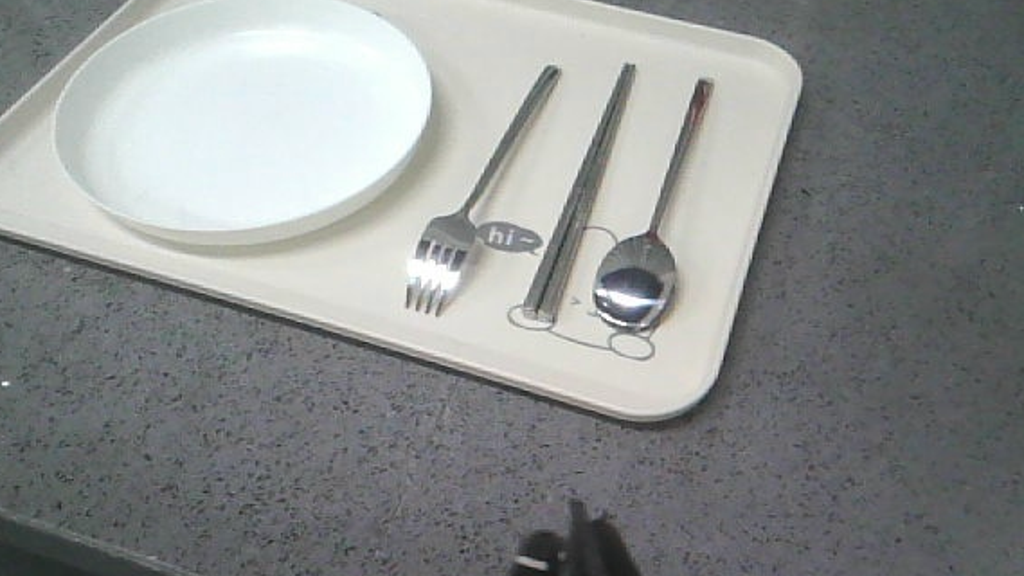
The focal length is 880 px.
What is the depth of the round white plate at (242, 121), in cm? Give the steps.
Physical span: about 18.1 cm
Opposite edges: (54, 144), (431, 96)
Apparent span = sqrt((431 - 54)^2 + (144 - 96)^2) = 380 px
Distance = focal length * physical span / apparent span = 880 * 18.1 / 380 = 41.9 cm
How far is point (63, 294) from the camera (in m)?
0.40
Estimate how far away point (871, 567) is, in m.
0.33
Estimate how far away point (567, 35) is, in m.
0.52
